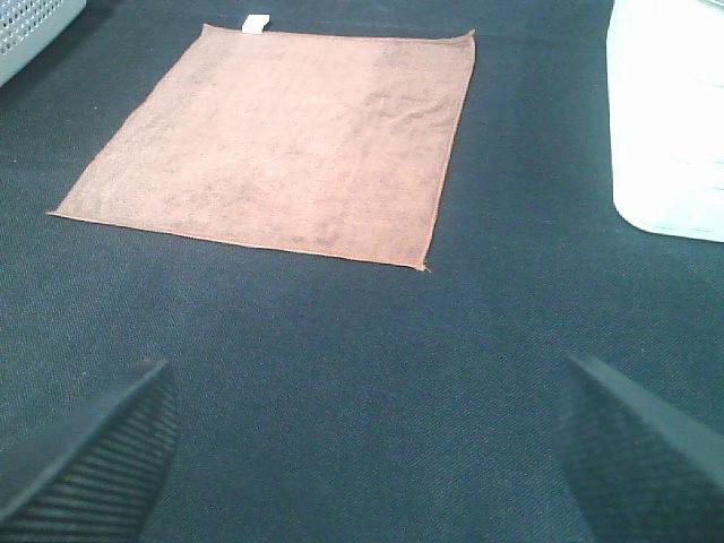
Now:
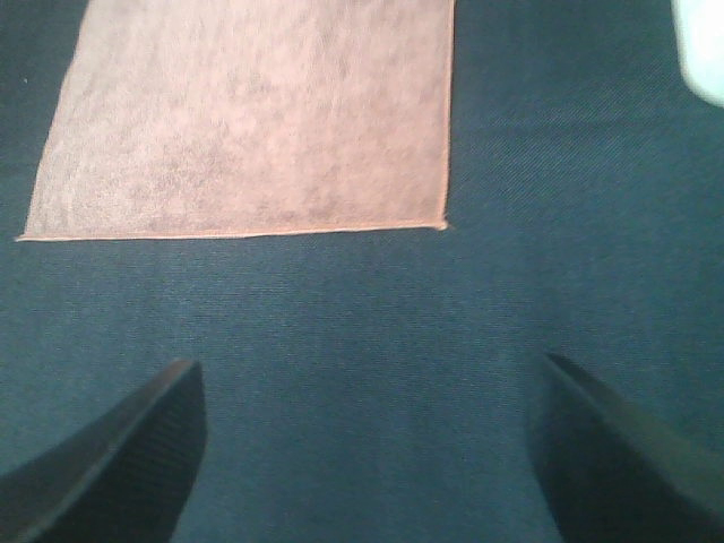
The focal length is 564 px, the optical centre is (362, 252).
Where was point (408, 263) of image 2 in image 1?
[389, 289]
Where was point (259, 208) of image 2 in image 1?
[273, 230]
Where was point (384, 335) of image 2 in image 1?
[358, 337]
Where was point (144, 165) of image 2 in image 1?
[182, 183]
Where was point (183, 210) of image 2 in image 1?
[208, 220]
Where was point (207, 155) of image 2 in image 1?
[239, 186]
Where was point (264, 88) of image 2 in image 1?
[298, 153]
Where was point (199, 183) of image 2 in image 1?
[227, 204]
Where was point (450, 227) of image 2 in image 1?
[428, 270]
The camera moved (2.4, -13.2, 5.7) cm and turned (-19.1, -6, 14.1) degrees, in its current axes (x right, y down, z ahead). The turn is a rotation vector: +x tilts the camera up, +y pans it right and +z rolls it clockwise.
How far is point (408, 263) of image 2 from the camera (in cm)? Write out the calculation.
Same point in image 1: (389, 289)
Lens distortion: small
Without the rotation = (389, 289) rotated by (19.1, 6, -14.1) degrees = (435, 83)
Disparity in y = 83 - 263 = -180 px
Pixels from centre = 83 - 252 = -169 px
Depth = (focal length · move down - pixels from centre · move ahead) / disparity = (564 · (-13.2) - (-169) · 5.7) / (-180) = (-7444.8 - (-963.3)) / (-180) = -6481.5 / (-180) = 36.0 cm
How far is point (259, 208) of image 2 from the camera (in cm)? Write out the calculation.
Same point in image 1: (273, 230)
Lens distortion: small
Without the rotation = (273, 230) rotated by (19.1, 6, -14.1) degrees = (302, 52)
Disparity in y = 52 - 208 = -156 px
Pixels from centre = 52 - 252 = -200 px
Depth = (focal length · move down - pixels from centre · move ahead) / disparity = (564 · (-13.2) - (-200) · 5.7) / (-156) = (-7444.8 - (-1140)) / (-156) = -6304.8 / (-156) = 40.4 cm
